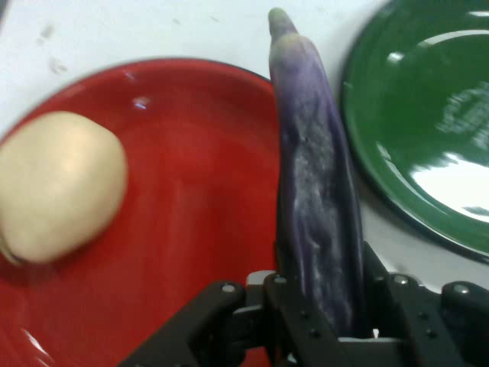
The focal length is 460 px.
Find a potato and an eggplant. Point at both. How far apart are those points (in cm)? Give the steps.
Potato: pixel (58, 183), depth ≈ 25.6 cm
Eggplant: pixel (316, 192), depth ≈ 16.5 cm
Difference across the image ≈ 12.8 cm
Depth difference = 25.6 - 16.5 = 9.1 cm
Straight-line distance = √(difference across the image² + depth difference²) = √(12.8² + 9.1²) = 15.7 cm
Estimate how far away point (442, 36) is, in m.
0.341
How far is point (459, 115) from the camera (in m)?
0.321
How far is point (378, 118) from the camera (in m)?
0.320
